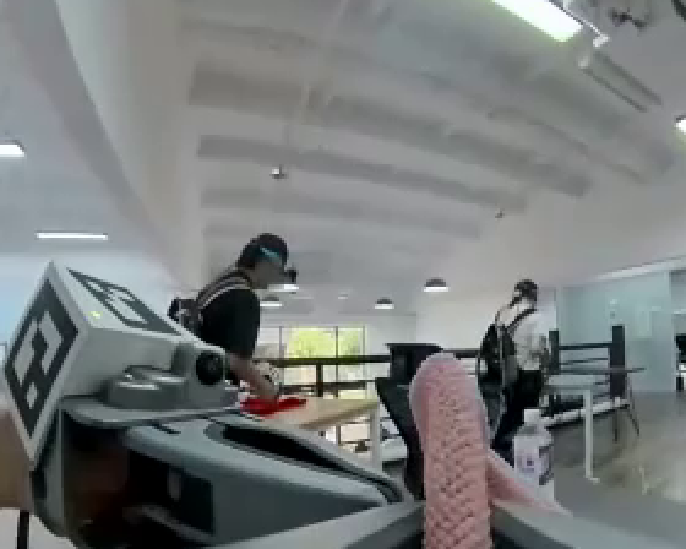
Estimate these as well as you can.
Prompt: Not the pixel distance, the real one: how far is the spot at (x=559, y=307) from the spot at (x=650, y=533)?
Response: 542.9 centimetres or so.

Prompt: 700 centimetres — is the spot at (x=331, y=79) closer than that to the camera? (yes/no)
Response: yes

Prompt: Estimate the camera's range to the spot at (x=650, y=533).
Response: Maybe 35.9 centimetres.

